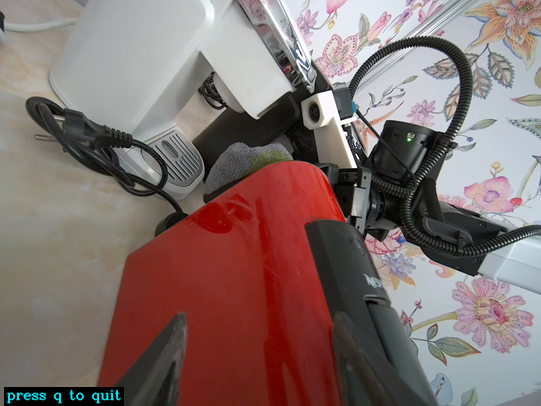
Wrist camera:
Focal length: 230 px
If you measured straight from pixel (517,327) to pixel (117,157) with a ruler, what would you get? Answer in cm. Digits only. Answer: 84.9
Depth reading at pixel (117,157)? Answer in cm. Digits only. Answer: 25.1
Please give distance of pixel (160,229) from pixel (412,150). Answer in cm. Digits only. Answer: 29.4
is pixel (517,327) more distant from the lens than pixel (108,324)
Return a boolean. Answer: true
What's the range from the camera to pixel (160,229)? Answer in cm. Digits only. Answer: 25.5
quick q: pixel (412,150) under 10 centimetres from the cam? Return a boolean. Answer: false
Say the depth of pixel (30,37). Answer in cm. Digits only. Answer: 24.3
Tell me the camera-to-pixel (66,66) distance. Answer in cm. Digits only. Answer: 22.5
